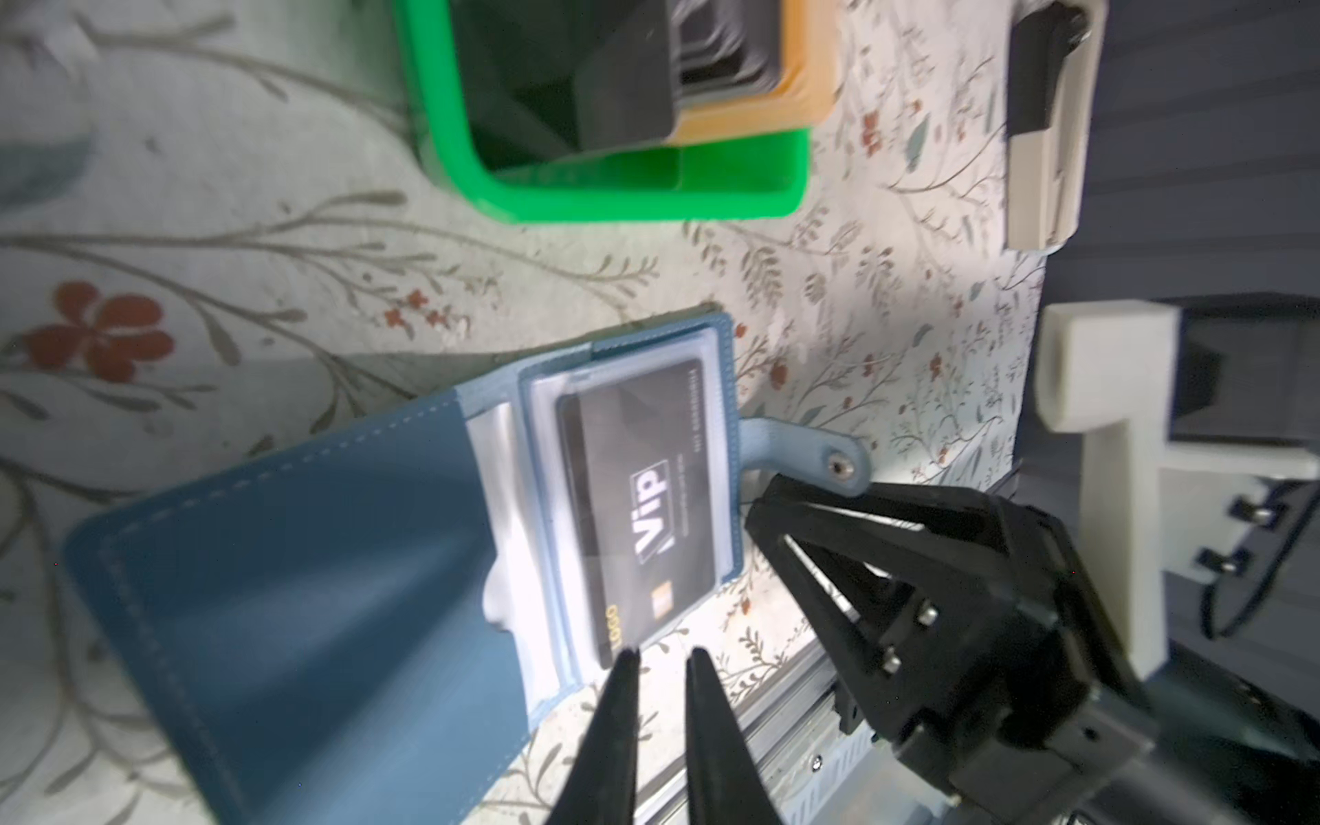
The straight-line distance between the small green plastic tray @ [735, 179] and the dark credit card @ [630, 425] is 71 millimetres.
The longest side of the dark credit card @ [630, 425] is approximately 84 millimetres.
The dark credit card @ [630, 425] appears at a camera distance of 138 millimetres.
